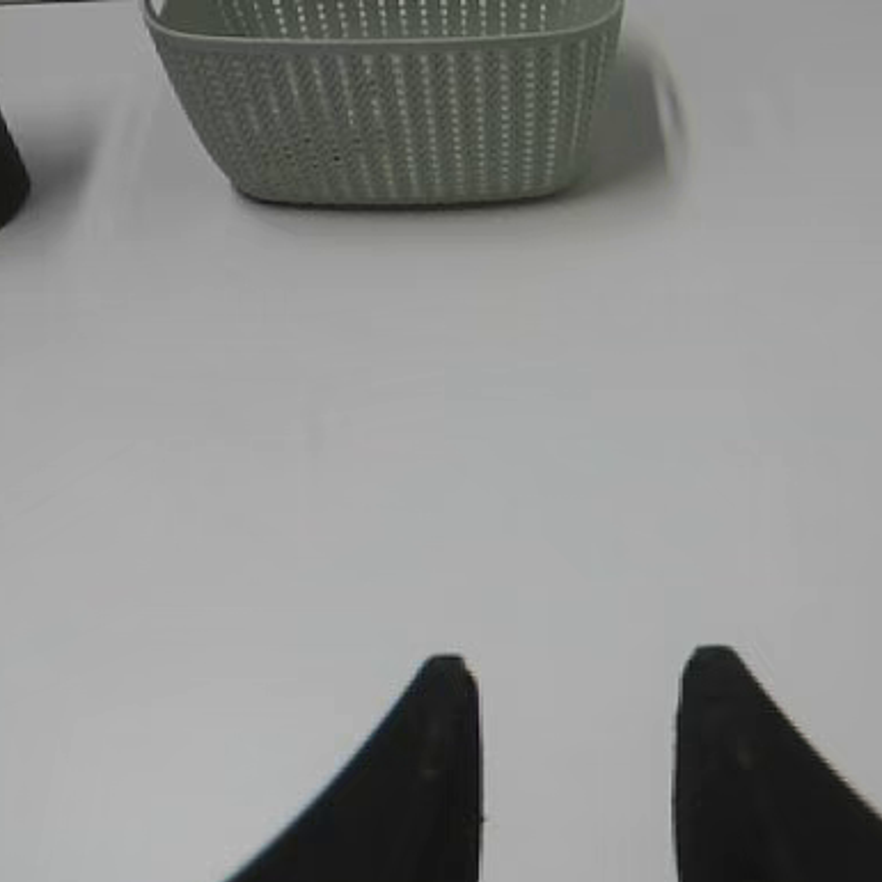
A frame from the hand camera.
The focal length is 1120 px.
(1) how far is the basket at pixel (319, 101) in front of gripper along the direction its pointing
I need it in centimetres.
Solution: 39.8 centimeters
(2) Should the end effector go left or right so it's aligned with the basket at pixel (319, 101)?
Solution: left
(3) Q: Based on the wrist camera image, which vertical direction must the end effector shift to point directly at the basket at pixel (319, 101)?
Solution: up
